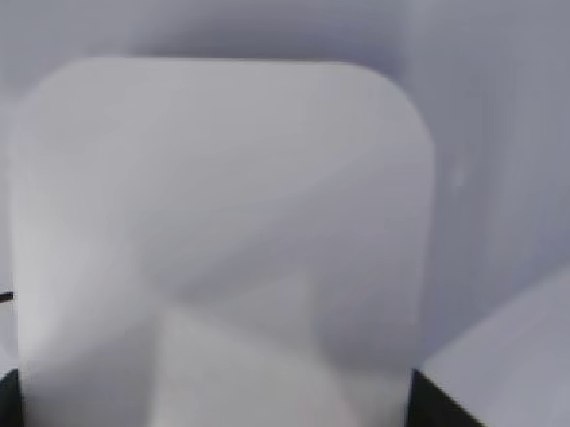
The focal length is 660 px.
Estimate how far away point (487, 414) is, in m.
0.145
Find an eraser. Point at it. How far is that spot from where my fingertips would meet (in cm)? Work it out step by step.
Where the fingertips would meet: at (208, 407), depth ≈ 12.1 cm
Eraser: at (218, 321), depth ≈ 10.2 cm
Ahead = object depth − fingertip depth = 10.2 − 12.1 = -1.9 cm
Right of the fingertips ≈ 0.2 cm
Down from the fingertips ≈ -1.7 cm
Distance = √(ahead² + right² + down²) = √((-1.9)² + 0.2² + (-1.7)²) = 2.6 cm
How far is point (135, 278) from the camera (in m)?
0.100
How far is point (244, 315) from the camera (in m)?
0.101
